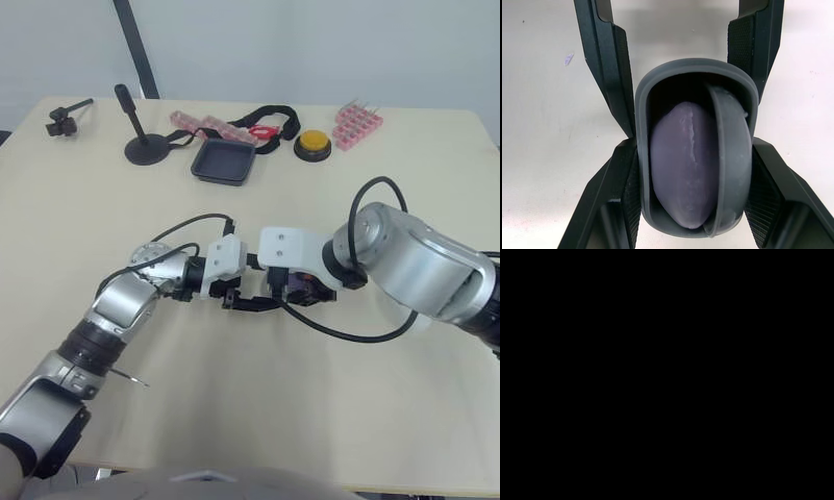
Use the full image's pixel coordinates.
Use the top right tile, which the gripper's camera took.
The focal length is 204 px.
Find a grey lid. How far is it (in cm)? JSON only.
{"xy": [727, 156], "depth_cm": 5.8}
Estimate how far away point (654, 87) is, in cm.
6.7
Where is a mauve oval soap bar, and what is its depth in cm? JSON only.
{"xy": [680, 161], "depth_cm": 5.9}
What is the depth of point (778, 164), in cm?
6.4
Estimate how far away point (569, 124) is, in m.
0.147
